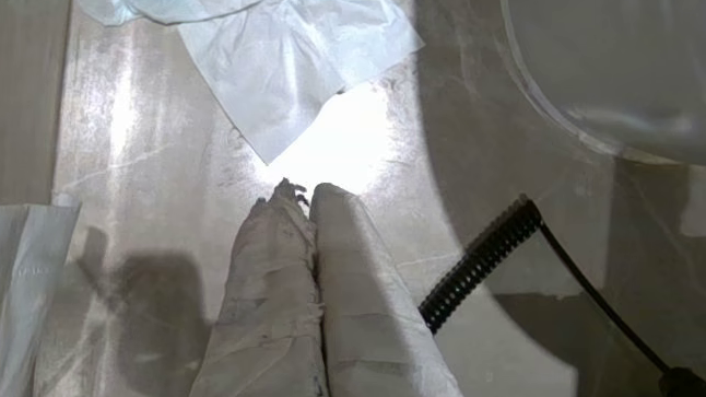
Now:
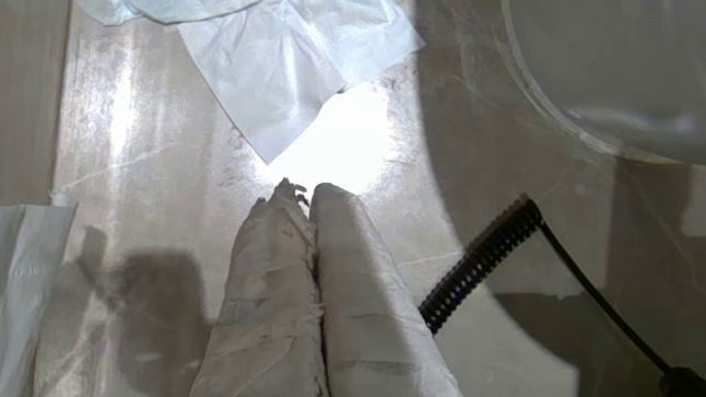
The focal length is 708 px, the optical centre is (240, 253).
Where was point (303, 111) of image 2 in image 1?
[303, 111]
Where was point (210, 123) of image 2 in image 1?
[210, 123]
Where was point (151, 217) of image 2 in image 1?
[151, 217]
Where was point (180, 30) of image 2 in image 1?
[180, 30]
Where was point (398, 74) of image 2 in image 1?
[397, 75]
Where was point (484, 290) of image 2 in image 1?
[484, 290]
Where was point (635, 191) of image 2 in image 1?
[634, 192]
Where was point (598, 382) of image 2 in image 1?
[597, 382]
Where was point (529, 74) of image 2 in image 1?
[528, 75]
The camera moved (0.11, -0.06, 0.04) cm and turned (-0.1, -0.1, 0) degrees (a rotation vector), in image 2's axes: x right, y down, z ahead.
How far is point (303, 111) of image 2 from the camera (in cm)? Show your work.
In image 1: (303, 111)
Lens distortion: small
With the camera's turn undone = (303, 111) rotated by (0.1, 0.1, 0) degrees = (304, 110)
Disparity in x = 304 - 303 = 1 px, too small to triangulate
Estimated depth ≈ 57.8 cm
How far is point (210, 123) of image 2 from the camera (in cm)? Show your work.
In image 1: (210, 123)
Lens distortion: small
With the camera's turn undone = (210, 123) rotated by (0.1, 0.1, 0) degrees = (211, 122)
Disparity in x = 211 - 210 = 1 px, too small to triangulate
Estimated depth ≈ 58.3 cm
